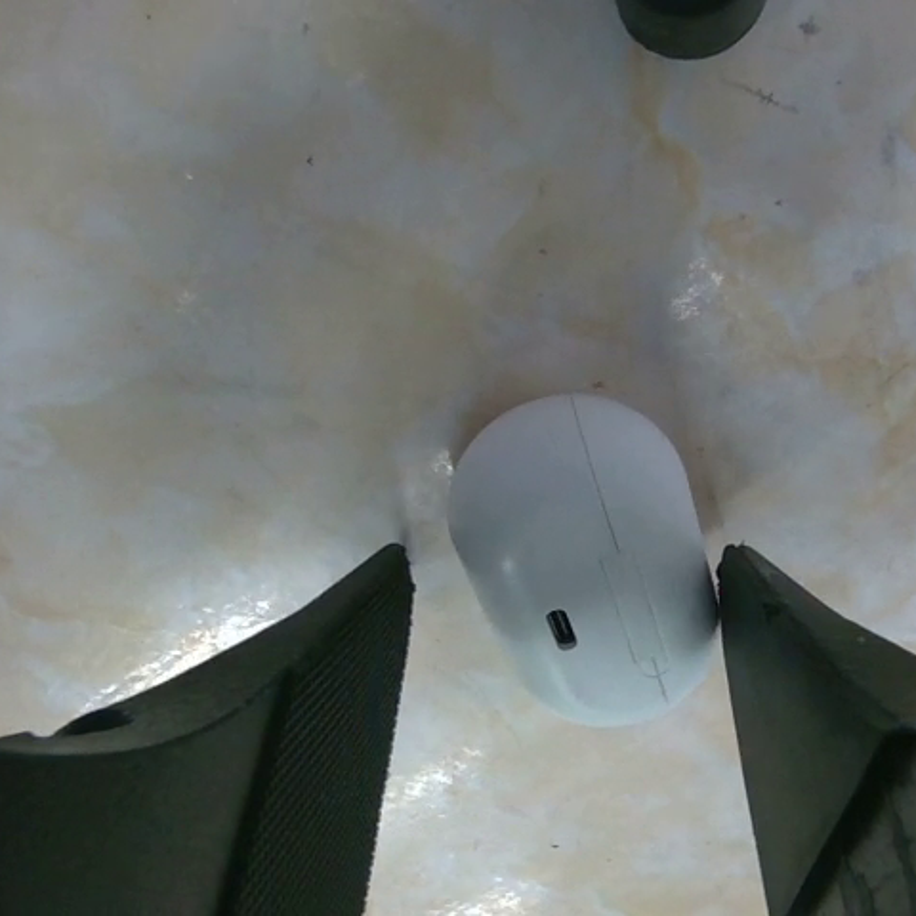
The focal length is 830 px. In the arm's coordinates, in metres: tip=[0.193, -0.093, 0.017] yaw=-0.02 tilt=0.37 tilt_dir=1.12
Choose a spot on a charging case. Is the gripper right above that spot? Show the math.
Charging case: pixel (582, 554)
Where the gripper would land: (565, 565)
Gap right in the picture ≈ 0.000 m
Gap up in the picture ≈ 0.016 m
Picture right, in the arm's axes = (cos(yaw), sin(yaw)) = (cos(-0.02), sin(-0.02)) = (1.000, -0.020)
Picture up, in the arm's axes = (-sin(yaw), cos(yaw)) = (0.020, 1.000)
Move = gap right × picture right + gap up × picture up = 0.000 × (1.000, -0.020) + 0.016 × (0.020, 1.000) = (0.000, 0.016) m
New position = tip + move = (0.193, -0.093) + (0.000, 0.016) = (0.193, -0.077) m
Length of the move = √(0.000² + 0.016²) = 0.016 m
Lined up (within 0.02 m)? 0.016 < 0.02, so yes
